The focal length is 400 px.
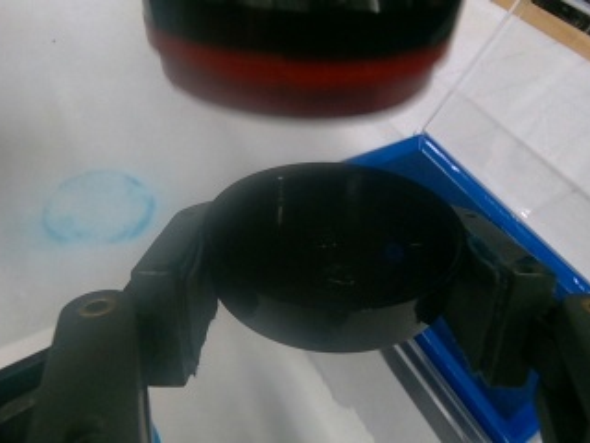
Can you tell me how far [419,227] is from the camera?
97 millimetres

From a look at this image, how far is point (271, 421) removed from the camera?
0.450 ft

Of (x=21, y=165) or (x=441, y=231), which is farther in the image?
(x=21, y=165)

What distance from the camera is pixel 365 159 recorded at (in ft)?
0.662

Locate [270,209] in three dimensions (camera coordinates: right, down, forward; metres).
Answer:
(-0.006, -0.003, 0.094)

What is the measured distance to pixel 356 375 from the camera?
0.150m

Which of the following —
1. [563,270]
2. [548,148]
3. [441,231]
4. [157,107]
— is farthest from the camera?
[548,148]

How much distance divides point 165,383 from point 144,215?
4.95 inches

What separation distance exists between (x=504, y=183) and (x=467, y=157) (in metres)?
0.025

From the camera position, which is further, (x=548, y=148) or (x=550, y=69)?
(x=550, y=69)

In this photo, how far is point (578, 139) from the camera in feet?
0.862

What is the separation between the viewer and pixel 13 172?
19.0 cm

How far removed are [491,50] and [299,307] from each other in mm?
339

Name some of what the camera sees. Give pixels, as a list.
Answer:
- black disc (332, 268)

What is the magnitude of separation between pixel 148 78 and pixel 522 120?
245 millimetres

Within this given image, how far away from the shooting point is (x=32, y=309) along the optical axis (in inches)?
5.96

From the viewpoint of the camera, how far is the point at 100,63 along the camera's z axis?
250 millimetres

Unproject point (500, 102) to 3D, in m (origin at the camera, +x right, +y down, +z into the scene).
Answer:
(0.144, -0.083, 0.279)
